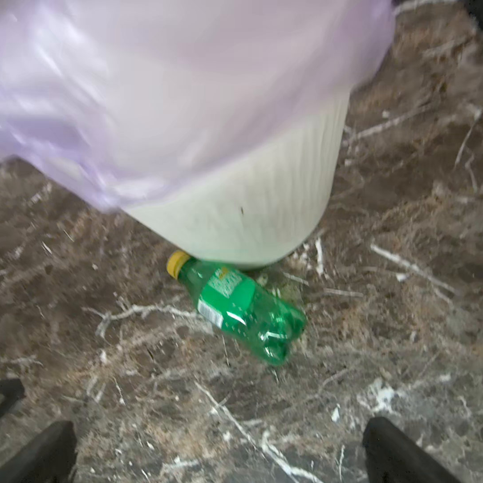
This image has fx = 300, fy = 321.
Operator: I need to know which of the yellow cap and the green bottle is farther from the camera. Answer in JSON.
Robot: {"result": "yellow cap"}
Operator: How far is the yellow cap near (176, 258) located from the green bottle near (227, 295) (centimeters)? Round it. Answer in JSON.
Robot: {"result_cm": 8}
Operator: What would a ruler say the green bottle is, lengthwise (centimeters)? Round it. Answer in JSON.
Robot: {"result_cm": 16}
